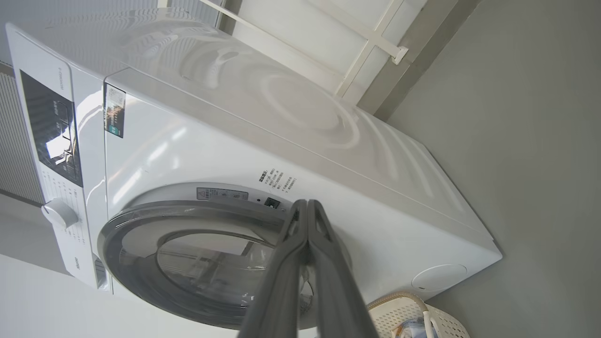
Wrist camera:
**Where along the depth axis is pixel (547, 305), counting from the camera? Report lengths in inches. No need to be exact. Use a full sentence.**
In this image, the depth of pixel (547, 305) is roughly 13 in.

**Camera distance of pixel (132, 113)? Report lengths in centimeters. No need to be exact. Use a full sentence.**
The distance from the camera to pixel (132, 113) is 27 cm.

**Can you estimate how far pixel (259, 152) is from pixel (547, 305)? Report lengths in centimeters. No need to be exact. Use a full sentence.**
The real-world distance between pixel (547, 305) and pixel (259, 152) is approximately 50 cm.

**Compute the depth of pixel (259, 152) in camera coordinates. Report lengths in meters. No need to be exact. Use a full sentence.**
Along the camera's viewing axis, pixel (259, 152) is 0.29 m out.

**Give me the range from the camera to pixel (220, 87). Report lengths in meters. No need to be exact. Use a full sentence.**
The depth of pixel (220, 87) is 0.37 m.

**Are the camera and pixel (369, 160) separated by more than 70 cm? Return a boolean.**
False

